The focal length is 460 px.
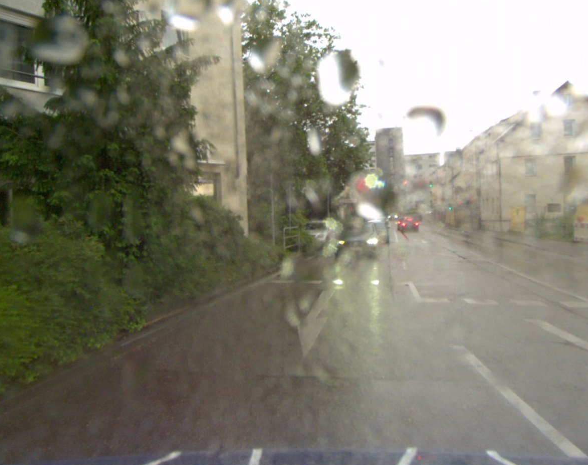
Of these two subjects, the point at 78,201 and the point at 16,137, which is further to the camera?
the point at 16,137

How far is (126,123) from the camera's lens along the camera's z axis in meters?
5.81

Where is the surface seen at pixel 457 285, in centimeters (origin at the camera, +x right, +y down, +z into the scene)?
(399, 131, 1178)

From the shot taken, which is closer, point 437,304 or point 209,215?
point 437,304

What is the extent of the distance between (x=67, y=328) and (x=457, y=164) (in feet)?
226

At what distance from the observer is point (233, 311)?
8617 mm

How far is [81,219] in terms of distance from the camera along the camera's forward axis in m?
5.69

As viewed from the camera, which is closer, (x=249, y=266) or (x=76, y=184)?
(x=76, y=184)

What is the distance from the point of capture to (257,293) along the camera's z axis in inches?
422

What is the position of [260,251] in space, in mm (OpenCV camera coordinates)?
(-998, 511, 12581)

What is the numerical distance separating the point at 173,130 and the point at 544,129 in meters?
38.2

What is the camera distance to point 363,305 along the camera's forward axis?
9185mm

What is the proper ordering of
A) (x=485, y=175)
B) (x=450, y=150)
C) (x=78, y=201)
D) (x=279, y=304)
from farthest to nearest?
(x=450, y=150) → (x=485, y=175) → (x=279, y=304) → (x=78, y=201)

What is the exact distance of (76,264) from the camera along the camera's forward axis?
5048 millimetres

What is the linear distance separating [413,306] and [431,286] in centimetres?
273

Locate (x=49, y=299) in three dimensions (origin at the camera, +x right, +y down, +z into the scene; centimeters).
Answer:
(-258, 70, 462)

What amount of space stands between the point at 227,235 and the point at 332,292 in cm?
280

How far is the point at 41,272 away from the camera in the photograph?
4763mm

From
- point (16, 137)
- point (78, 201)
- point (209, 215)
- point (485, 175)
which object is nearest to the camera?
point (78, 201)

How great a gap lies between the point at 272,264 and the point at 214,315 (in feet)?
17.4

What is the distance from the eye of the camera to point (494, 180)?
41827 millimetres

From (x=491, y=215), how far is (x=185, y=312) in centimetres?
4061

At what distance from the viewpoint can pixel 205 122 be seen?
1619 centimetres
